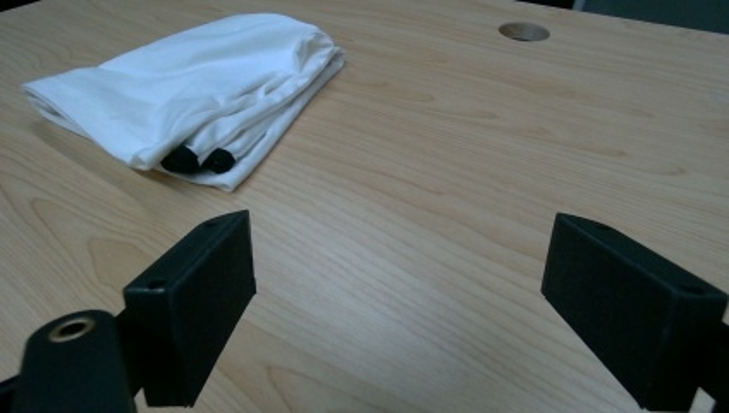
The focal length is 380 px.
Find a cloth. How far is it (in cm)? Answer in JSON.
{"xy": [196, 88], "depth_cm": 27.2}
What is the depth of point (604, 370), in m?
0.148
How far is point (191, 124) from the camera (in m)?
0.218
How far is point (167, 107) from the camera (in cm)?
25.4
